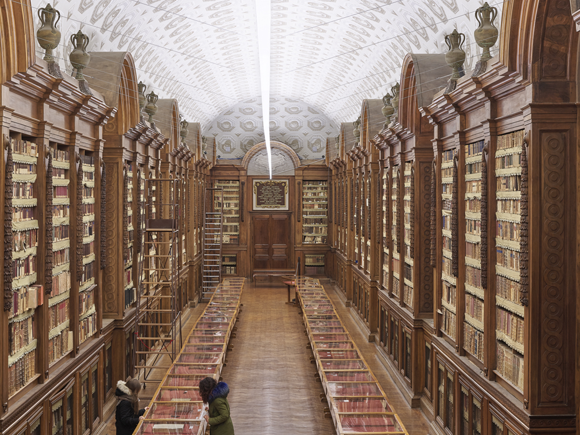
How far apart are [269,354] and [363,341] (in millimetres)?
2275

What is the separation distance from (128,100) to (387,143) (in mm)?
4999

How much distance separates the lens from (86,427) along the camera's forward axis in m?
9.80

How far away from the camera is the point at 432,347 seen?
10.6 meters

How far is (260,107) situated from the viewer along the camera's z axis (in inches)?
1158

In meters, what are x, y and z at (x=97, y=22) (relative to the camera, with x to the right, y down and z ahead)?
(-2.95, -2.99, 12.02)

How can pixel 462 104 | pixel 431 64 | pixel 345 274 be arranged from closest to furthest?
pixel 462 104 → pixel 431 64 → pixel 345 274

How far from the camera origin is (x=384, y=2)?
46.3 ft

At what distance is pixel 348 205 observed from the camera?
22541 millimetres

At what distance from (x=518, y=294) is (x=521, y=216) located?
0.79 meters

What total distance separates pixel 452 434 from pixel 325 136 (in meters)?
21.1

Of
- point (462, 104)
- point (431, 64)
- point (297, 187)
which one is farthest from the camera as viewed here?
point (297, 187)

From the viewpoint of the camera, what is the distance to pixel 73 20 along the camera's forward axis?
1093 cm

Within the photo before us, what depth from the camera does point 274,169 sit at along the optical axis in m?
29.2

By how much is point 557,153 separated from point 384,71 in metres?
12.8

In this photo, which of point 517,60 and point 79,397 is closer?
point 517,60

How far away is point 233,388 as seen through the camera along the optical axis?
13.0 m

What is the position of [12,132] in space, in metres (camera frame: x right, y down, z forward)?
(-2.50, -0.77, 7.10)

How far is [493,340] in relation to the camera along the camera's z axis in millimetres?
7782

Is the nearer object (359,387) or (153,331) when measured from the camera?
(359,387)

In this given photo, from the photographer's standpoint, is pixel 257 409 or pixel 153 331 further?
pixel 153 331

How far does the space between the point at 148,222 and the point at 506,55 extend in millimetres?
8225

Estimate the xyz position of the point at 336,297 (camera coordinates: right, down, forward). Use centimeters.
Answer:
(140, 240, 2414)
